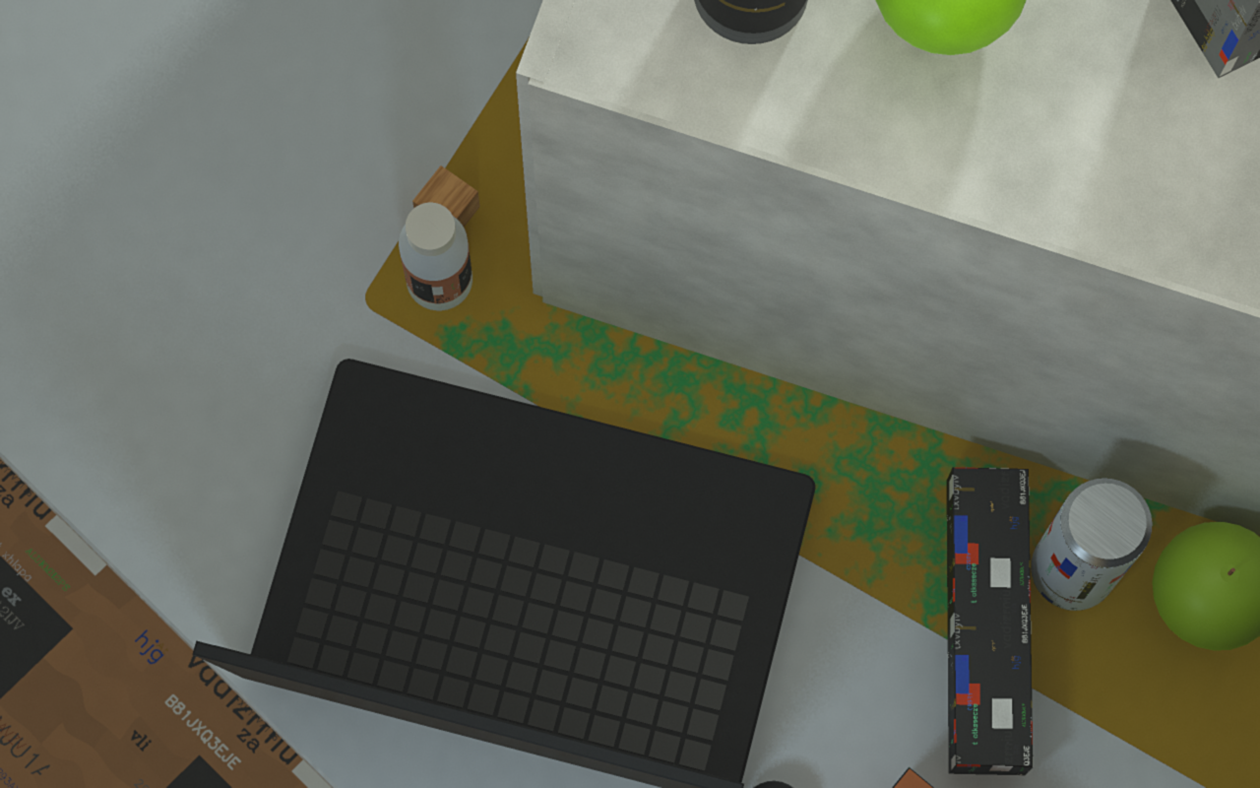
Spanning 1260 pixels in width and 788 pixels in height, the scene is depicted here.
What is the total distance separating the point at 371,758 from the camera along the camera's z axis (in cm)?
181.8

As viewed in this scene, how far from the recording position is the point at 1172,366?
1.616m

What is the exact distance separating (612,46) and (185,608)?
0.510 metres

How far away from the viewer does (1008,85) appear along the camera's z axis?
5.034 ft

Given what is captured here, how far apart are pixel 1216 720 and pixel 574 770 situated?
0.395 meters

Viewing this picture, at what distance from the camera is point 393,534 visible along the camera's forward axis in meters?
1.843

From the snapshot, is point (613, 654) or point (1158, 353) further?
point (613, 654)

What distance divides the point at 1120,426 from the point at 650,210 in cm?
31.3

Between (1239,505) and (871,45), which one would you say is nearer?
(871,45)

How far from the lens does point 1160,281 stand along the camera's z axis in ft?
4.944

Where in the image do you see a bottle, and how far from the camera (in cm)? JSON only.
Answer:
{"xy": [435, 257], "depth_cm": 181.1}

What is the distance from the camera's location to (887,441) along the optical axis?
6.147ft

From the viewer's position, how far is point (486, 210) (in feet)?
6.275

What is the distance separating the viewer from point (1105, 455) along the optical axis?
180.8 cm

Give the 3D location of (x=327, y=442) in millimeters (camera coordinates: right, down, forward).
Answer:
(-189, 30, 1858)

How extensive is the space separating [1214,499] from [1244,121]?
0.357 m

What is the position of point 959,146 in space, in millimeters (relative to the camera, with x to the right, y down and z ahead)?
(168, -127, 1525)

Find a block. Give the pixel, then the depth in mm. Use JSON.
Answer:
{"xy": [450, 195], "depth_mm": 1884}

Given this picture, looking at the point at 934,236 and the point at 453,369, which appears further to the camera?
the point at 453,369
